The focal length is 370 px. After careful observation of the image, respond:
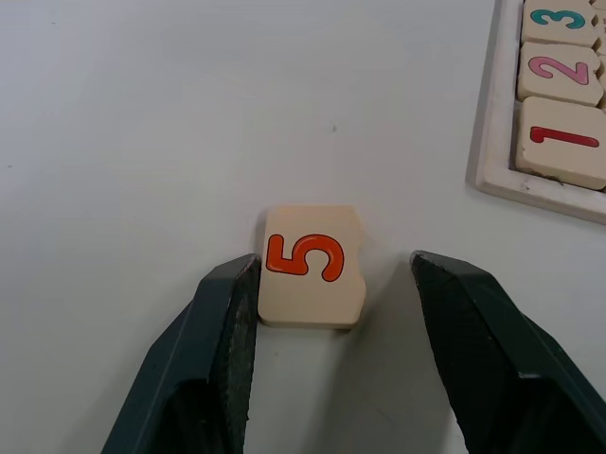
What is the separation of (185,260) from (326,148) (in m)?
0.057

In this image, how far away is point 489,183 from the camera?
11.6cm

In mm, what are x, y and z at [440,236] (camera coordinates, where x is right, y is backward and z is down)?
(39, -107, 3)

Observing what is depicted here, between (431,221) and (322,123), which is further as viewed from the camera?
(322,123)

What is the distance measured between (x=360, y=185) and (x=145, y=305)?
7.0cm

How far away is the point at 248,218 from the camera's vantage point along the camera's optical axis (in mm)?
109

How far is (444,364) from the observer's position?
0.083m

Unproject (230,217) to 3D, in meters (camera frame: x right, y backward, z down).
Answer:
(-0.022, -0.109, -0.003)

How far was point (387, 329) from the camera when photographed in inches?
3.70

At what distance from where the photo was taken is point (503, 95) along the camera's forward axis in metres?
0.137

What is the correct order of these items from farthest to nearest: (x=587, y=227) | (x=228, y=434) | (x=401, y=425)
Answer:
(x=587, y=227), (x=401, y=425), (x=228, y=434)

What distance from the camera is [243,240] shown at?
0.344 feet

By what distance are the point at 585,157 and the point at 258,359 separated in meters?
0.118

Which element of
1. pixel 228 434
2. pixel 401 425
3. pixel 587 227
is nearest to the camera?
pixel 228 434

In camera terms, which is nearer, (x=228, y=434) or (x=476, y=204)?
(x=228, y=434)

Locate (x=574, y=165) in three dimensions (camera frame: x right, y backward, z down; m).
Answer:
(0.085, -0.116, -0.019)

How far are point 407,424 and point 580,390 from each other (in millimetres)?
38

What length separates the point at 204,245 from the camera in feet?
0.341

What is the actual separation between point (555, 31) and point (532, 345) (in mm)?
155

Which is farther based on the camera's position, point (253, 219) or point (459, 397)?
point (253, 219)

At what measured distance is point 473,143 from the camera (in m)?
0.125

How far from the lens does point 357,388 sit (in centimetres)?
8.6

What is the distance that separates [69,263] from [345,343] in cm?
7.8
